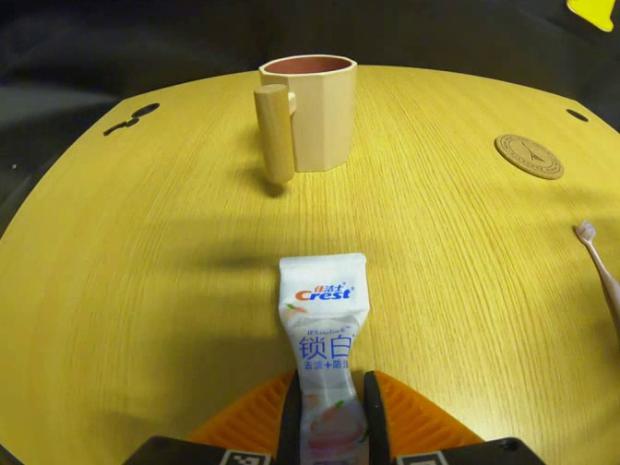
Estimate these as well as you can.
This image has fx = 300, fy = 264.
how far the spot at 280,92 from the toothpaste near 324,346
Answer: 16.2 centimeters
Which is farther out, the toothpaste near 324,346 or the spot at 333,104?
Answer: The spot at 333,104
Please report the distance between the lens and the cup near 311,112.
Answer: 20.1 centimeters
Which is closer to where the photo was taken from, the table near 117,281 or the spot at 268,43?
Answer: The table near 117,281
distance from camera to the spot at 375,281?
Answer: 17.8 centimeters
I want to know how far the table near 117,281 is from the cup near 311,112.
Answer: 20.3 centimeters
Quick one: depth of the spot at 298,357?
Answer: 13.0 centimeters
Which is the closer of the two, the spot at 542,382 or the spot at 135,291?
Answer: The spot at 542,382
